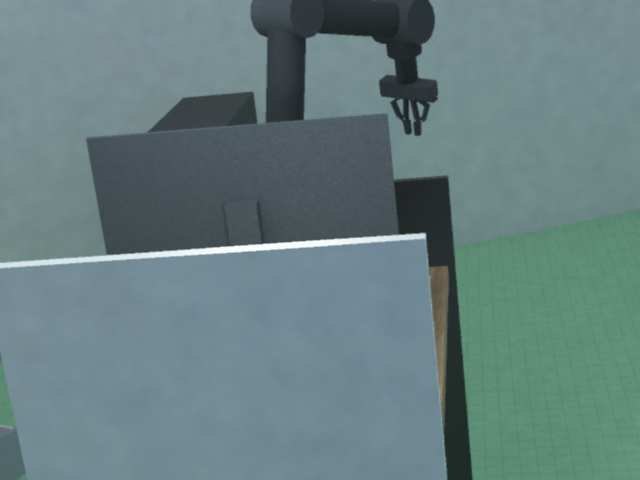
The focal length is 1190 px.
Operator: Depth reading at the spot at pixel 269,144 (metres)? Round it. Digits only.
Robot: 2.0
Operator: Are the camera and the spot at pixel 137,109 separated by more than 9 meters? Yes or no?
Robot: no
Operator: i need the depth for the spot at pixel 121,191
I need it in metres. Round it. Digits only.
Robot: 2.0
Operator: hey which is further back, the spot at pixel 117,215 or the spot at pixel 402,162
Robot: spot at pixel 402,162
